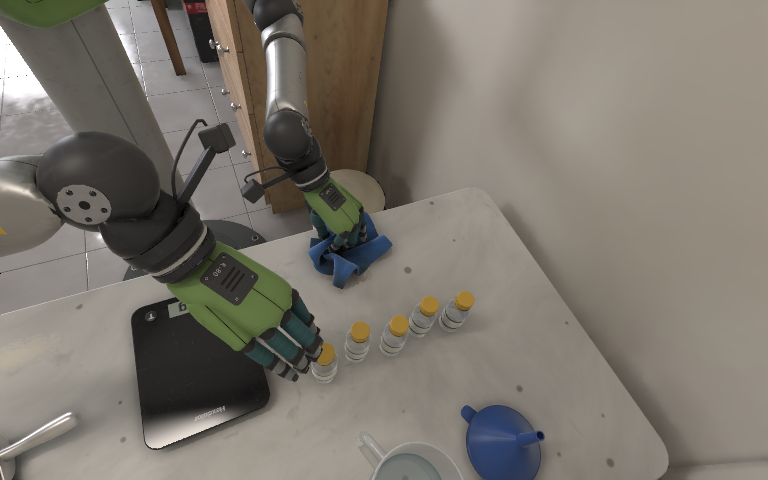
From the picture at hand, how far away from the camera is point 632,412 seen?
0.648 metres

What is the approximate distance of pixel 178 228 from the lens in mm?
299

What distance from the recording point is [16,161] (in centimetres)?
26.6

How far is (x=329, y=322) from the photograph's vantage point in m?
0.664

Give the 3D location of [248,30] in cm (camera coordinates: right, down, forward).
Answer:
(-35.3, -54.5, 101.0)

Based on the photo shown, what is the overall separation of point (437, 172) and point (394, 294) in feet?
1.800

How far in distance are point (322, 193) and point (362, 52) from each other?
0.760 metres

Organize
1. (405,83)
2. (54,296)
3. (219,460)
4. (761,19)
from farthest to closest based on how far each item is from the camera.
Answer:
1. (54,296)
2. (405,83)
3. (219,460)
4. (761,19)

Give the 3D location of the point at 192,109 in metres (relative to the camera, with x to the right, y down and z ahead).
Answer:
(-0.958, -0.653, 1.941)

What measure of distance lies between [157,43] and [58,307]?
212.7 cm

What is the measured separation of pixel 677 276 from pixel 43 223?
73.8 cm

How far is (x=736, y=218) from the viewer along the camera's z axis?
487mm

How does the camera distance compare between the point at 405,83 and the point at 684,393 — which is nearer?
the point at 684,393

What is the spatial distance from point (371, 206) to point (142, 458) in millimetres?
899

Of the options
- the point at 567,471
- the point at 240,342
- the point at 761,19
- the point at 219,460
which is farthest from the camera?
the point at 567,471

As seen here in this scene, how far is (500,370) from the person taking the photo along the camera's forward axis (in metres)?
0.658

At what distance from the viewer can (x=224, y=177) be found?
5.691 feet

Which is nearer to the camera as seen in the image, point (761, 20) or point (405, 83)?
point (761, 20)

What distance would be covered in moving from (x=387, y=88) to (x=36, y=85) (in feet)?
5.975

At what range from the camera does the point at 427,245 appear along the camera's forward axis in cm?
77.8

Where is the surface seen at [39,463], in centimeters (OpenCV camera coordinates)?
(-45.2, 29.3, 50.9)

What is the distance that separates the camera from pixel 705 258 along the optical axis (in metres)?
0.533

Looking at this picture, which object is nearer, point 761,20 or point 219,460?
point 761,20
